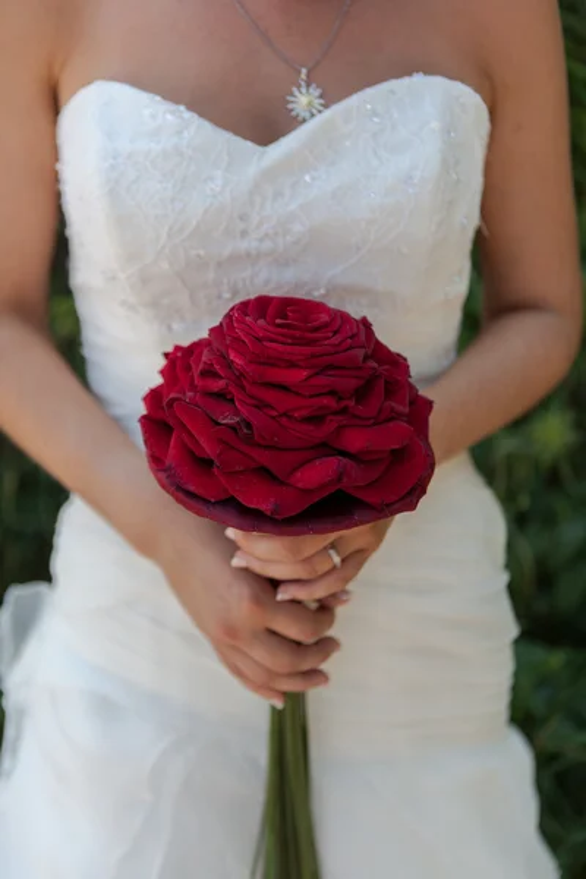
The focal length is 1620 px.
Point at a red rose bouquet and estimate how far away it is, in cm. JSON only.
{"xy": [290, 472], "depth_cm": 83.3}
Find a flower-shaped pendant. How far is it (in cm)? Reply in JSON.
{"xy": [305, 100], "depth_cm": 107.5}
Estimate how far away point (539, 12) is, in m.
1.120
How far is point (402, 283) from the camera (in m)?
1.094
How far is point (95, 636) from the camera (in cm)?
112.0
